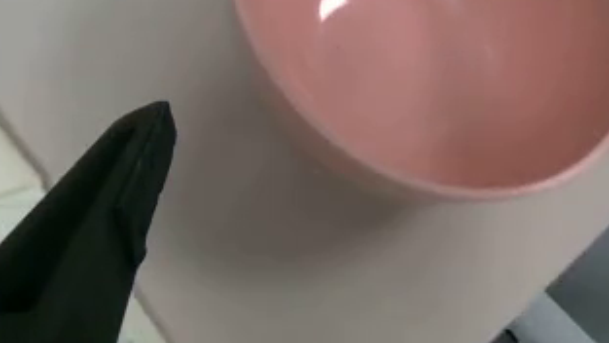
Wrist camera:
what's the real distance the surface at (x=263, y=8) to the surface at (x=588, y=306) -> 850mm
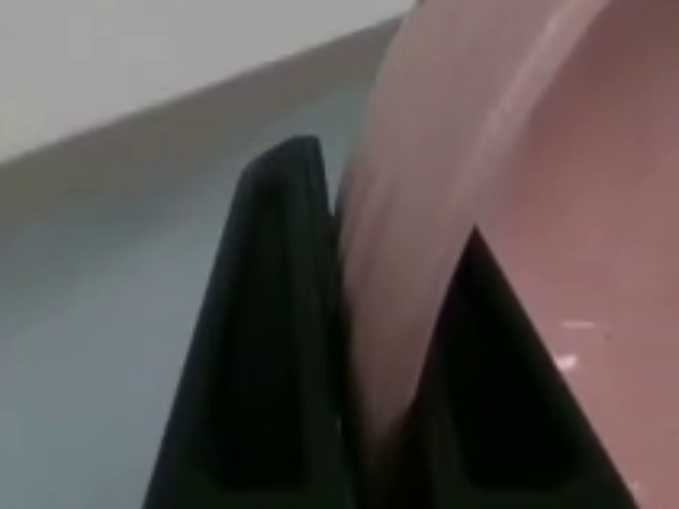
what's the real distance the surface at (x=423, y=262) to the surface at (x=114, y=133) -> 121mm
